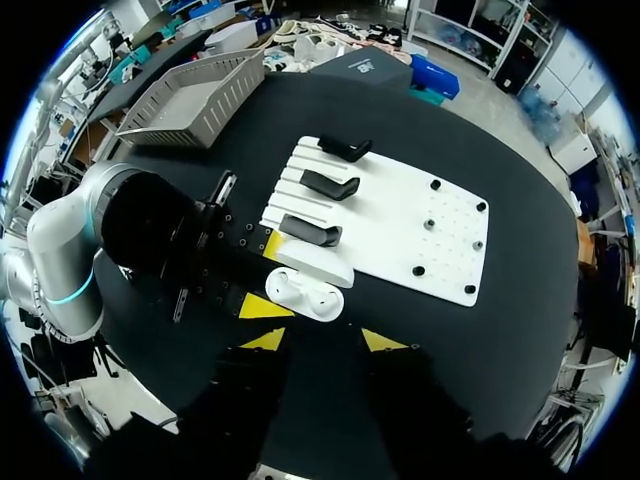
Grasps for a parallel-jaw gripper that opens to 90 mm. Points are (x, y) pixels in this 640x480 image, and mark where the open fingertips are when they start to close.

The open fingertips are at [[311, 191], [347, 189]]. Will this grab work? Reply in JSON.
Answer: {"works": false, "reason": "too_narrow"}

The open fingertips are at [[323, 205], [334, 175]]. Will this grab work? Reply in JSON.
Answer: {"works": true}

